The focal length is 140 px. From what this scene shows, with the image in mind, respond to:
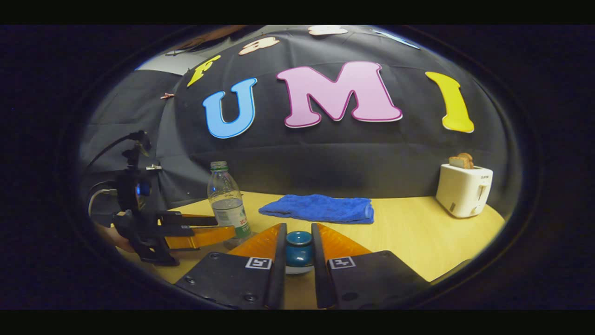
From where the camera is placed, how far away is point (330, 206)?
1.364ft

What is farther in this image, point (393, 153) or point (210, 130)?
point (210, 130)

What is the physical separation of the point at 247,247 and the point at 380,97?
48.8cm

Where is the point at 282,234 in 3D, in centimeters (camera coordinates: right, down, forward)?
(-1.3, 5.7, 11.7)

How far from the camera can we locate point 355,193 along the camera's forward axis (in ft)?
1.504

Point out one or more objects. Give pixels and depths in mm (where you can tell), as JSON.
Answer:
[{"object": "square black-and-white coded tag", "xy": [258, 263], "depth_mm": 64}, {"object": "toaster", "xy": [464, 190]}, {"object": "teacup lid", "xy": [299, 245], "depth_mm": 111}]

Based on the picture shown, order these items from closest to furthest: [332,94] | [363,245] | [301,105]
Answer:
1. [363,245]
2. [332,94]
3. [301,105]

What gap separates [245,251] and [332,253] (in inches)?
2.43

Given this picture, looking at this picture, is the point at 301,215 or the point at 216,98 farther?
the point at 216,98

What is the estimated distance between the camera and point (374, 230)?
0.855 ft

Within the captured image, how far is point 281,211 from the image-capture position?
0.393 m

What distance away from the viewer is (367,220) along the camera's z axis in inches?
11.58

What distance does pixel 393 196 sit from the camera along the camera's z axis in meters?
0.408

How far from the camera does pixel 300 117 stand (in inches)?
16.09

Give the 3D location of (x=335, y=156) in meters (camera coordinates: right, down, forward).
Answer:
(0.118, -0.079, 0.429)

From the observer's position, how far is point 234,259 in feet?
0.207

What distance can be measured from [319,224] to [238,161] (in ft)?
1.770

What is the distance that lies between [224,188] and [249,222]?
7.90 inches
